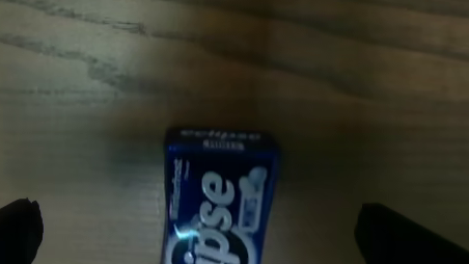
**if the hand moves 0.023 metres straight ahead, does it still fall short of the blue mint box at column 221, row 162
Reply YES or NO.**
NO

**The blue mint box at column 221, row 162 relative to the end effector axis, up/down, as seen from the wrist camera (m)?**
0.005 metres up

**Which side of the fingers is the blue mint box at column 221, row 162 on, and how far over (m)?**
0.005 metres to the right

